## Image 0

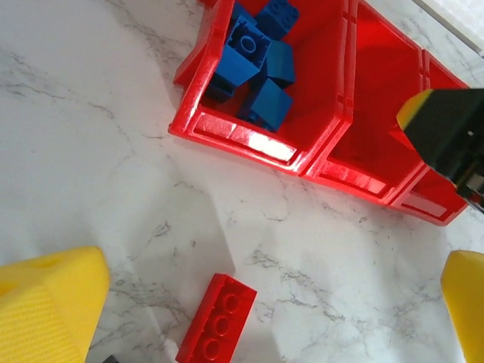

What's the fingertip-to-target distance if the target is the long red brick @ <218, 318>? Around 17 cm, I'd say.
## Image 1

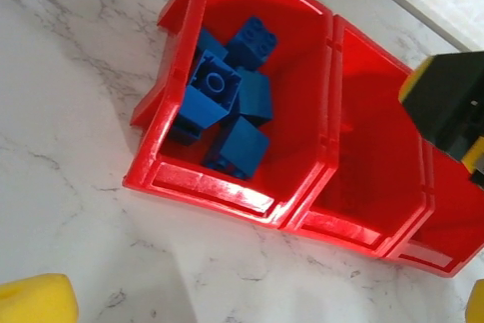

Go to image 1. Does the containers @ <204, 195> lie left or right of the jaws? Left!
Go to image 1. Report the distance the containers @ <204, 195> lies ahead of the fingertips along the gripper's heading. Close to 15 cm.
